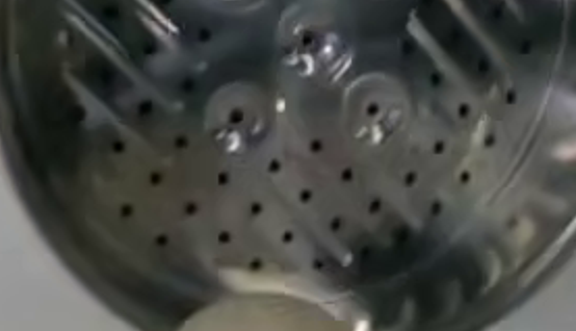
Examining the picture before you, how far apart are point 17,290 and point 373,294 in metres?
0.28

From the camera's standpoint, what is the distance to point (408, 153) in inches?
14.51

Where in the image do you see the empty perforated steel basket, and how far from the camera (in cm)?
[331,61], 35.0 cm

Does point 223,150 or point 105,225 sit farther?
point 223,150

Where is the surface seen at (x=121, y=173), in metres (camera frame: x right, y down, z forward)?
(-0.082, 0.004, 0.330)

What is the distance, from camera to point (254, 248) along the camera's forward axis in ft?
1.16

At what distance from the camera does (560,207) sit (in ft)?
1.10

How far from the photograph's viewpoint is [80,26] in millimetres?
316

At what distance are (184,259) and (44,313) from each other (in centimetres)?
21.5

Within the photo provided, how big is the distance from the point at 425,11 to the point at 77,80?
0.17 m

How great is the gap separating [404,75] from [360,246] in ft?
0.30

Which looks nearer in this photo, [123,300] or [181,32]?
[123,300]

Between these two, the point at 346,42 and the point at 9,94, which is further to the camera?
the point at 346,42

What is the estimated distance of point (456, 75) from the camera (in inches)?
14.43

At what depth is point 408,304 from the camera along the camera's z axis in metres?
0.34

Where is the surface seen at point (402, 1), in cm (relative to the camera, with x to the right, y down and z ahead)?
(5.5, -7.9, 35.1)

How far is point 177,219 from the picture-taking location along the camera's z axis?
340mm

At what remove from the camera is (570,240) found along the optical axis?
0.33 m
